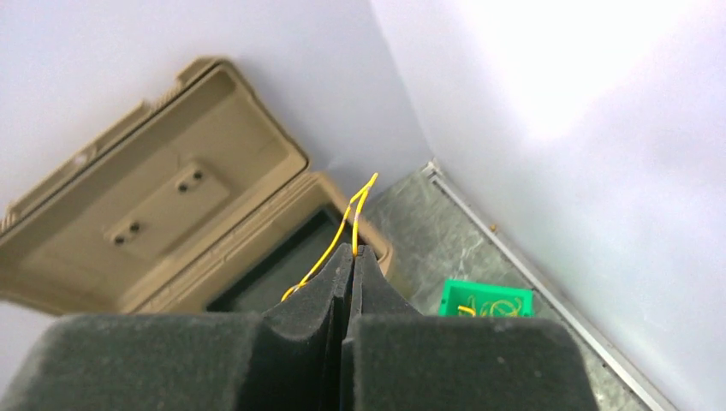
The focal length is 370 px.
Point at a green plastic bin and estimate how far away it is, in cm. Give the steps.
Location: (497, 301)
Endpoints: (442, 297), (532, 298)
Size in the image = √((532 - 442)² + (298 - 297)²) = 90 px
Actual size ≈ 12.0 cm
Depth = focal length × actual size / size in the image = 370 × 12.0 / 90 = 49.3 cm
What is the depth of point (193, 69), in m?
0.468
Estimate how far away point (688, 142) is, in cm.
21.0
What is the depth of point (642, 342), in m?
0.433
